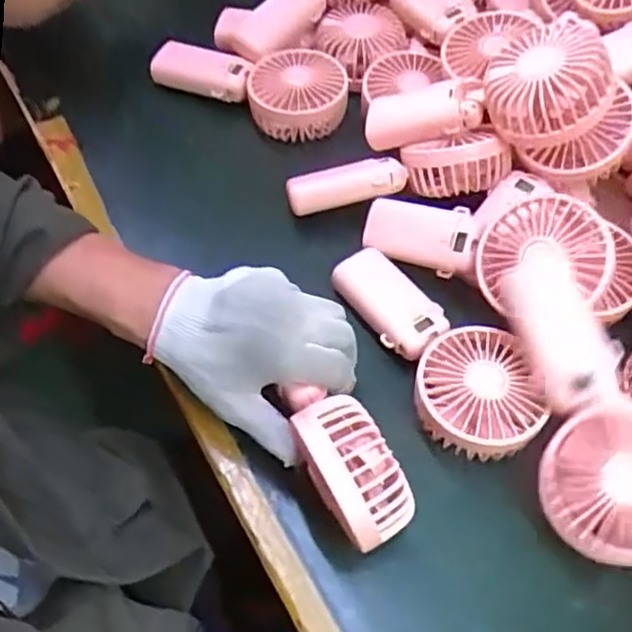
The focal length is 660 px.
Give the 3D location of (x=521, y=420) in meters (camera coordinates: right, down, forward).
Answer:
(0.134, 0.068, 0.432)

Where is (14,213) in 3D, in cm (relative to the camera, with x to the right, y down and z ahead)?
(-20.1, -6.8, 44.2)

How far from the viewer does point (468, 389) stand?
425 mm

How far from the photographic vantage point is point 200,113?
25.15 inches

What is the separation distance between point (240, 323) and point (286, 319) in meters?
0.030

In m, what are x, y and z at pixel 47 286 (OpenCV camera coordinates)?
(-0.176, -0.019, 0.434)

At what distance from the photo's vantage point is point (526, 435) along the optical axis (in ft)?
1.369

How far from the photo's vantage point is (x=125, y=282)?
17.02 inches

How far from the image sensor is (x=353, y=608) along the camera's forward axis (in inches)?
15.94

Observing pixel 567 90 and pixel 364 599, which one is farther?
pixel 567 90

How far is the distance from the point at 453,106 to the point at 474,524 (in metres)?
0.306

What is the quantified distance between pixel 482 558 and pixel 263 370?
18.4cm

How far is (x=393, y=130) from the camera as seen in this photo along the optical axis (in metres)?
0.553

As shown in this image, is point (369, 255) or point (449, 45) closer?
point (369, 255)

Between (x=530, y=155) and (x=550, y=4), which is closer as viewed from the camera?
(x=530, y=155)

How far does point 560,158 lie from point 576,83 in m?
0.063

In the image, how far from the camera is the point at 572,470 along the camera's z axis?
0.396 m

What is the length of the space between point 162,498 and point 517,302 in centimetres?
32.8

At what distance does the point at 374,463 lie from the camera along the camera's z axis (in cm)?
36.3

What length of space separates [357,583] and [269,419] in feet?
0.384

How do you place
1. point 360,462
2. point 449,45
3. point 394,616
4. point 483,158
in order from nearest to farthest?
point 360,462 → point 394,616 → point 483,158 → point 449,45

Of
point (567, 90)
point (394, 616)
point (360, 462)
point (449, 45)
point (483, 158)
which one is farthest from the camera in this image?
point (449, 45)

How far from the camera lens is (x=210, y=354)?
41.1 cm
